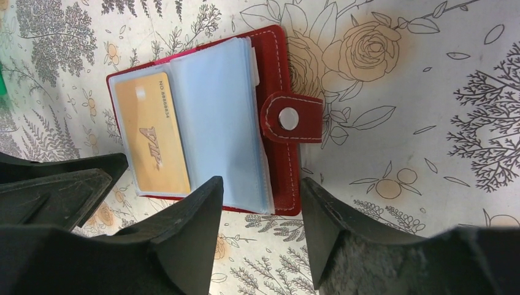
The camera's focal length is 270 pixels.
If the gold credit card stays put, must the gripper move to the right to align with it?
Options: Yes | No
No
I need the gold credit card at the red card holder located at (276, 98). Do I move it left or right in the picture?
Options: left | right
right
In this wrist-camera image, is the red card holder located at (276, 98) farther from the camera than the gold credit card or closer to it?
Options: farther | closer
closer
